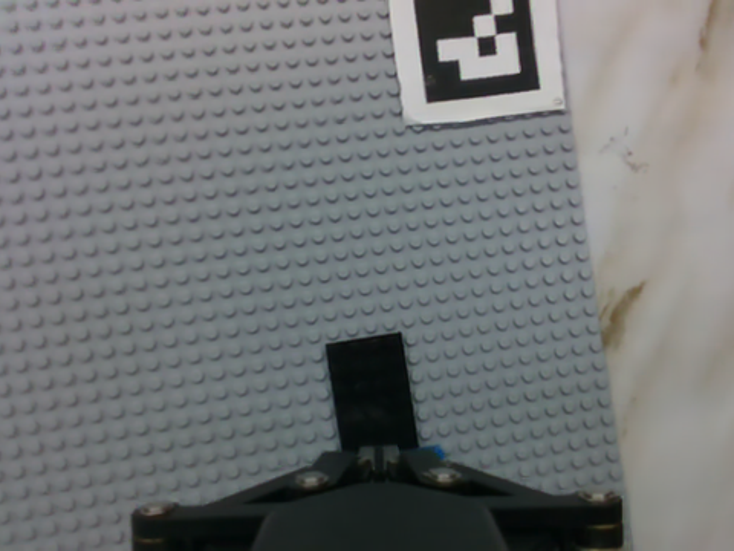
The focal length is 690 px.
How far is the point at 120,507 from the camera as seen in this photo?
0.277 m

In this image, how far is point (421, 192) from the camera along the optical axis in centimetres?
28.9

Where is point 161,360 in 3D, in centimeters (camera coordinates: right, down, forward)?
(-8.1, 3.4, 27.7)

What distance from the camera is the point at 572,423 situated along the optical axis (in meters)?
0.298

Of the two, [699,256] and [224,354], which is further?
[699,256]

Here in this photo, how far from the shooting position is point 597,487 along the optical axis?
11.80 inches

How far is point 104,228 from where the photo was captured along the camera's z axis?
0.896ft

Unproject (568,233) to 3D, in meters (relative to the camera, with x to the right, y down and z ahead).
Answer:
(0.087, -0.018, 0.297)

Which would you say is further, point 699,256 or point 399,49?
point 699,256

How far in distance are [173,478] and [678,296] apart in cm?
22.8

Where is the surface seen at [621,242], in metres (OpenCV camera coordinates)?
(0.112, -0.014, 0.301)

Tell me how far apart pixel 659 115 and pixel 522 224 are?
0.080 m

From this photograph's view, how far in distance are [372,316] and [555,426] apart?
0.093 metres

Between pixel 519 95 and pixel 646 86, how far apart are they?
6.0cm

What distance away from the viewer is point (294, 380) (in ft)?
0.928

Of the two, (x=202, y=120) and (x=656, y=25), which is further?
(x=656, y=25)

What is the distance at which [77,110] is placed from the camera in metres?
0.273

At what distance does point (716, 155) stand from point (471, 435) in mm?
166

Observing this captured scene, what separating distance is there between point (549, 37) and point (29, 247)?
0.747 ft

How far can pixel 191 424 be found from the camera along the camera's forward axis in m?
0.279

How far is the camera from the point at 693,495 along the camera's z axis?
30.6cm
